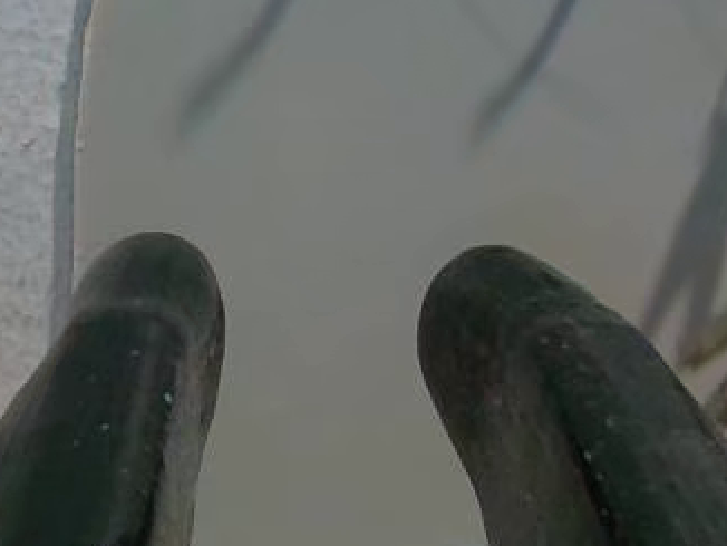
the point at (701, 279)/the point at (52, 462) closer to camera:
The point at (52, 462).
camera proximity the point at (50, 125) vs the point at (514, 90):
The point at (50, 125).
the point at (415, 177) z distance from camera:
19.9 centimeters.
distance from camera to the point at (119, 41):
16.4 centimeters.
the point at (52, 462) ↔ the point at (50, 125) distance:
11.8 centimeters.
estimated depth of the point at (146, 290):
8.4 centimeters.
